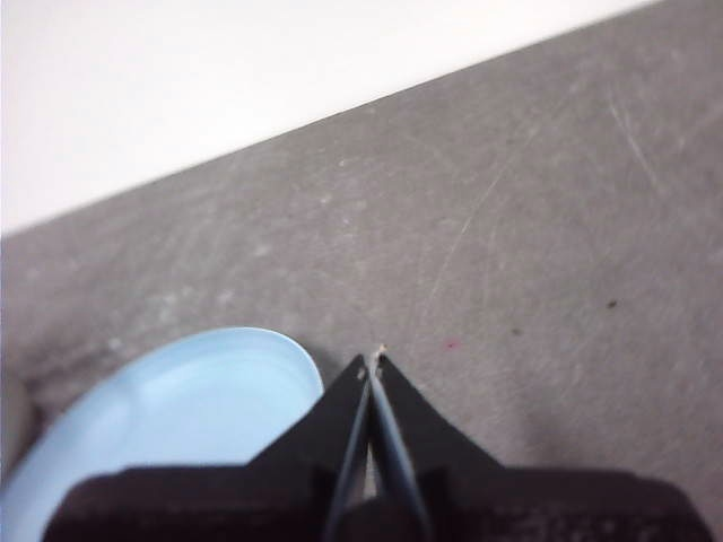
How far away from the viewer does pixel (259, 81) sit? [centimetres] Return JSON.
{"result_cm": 71.5}
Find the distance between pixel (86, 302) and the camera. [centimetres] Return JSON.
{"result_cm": 51.5}
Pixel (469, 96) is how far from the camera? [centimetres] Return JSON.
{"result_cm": 60.5}
